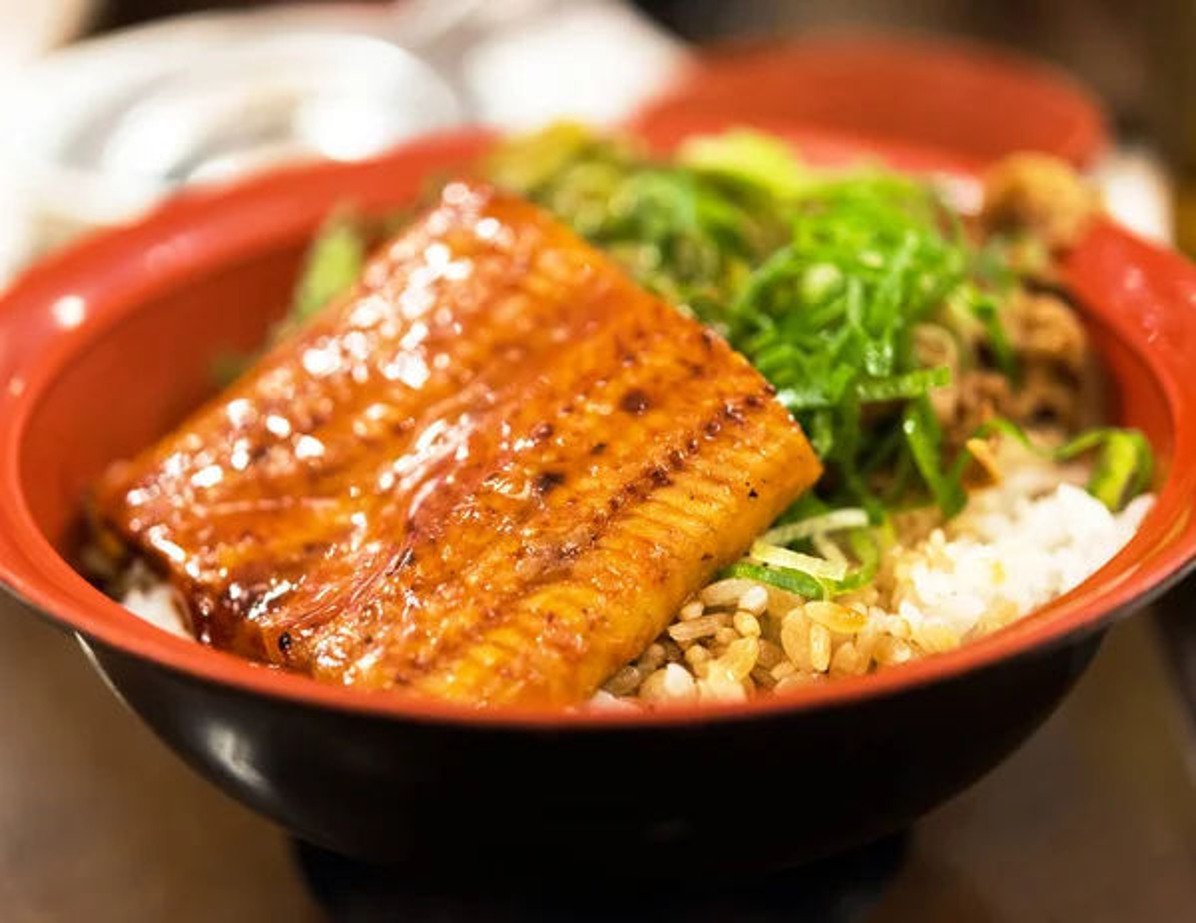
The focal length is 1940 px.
depth check: the glazed eel fillet vs the red bowl near [897, 92], which is farther
Reply in plain English.

Farther: the red bowl

For this image, is the camera closer to the point at [142, 491] or not, when compared with the point at [929, 74]? Yes or no?

yes

Would the point at [1131, 589] be farther from the viewpoint than the point at [54, 650]? Yes or no?

no

distance the point at [929, 74] and the glazed eel fillet near [465, 471]
(in centimetres) Reply in plain English.

Close to 23.5 cm.

